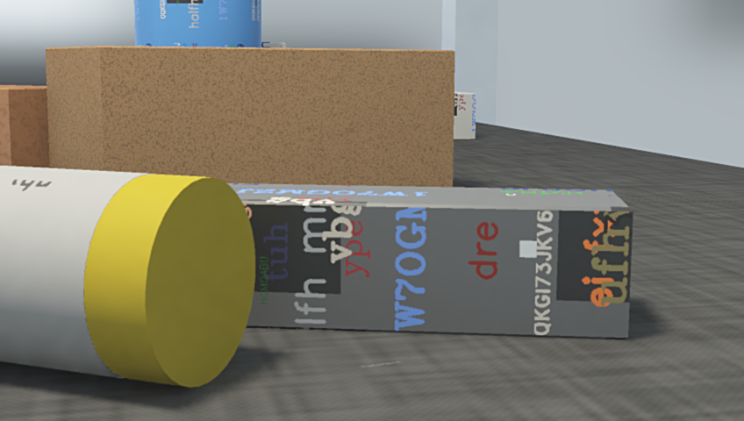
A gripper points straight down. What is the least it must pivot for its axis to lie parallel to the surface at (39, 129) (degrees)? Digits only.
0

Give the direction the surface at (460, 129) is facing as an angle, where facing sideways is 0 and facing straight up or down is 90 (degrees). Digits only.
0

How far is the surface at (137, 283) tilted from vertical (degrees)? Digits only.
12

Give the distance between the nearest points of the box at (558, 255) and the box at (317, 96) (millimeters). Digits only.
175

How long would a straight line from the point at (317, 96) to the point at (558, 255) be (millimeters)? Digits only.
274

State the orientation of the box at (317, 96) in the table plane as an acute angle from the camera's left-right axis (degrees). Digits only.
29

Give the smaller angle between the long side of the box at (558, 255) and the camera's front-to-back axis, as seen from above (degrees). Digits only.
84

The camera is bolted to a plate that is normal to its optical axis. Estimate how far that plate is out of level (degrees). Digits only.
82

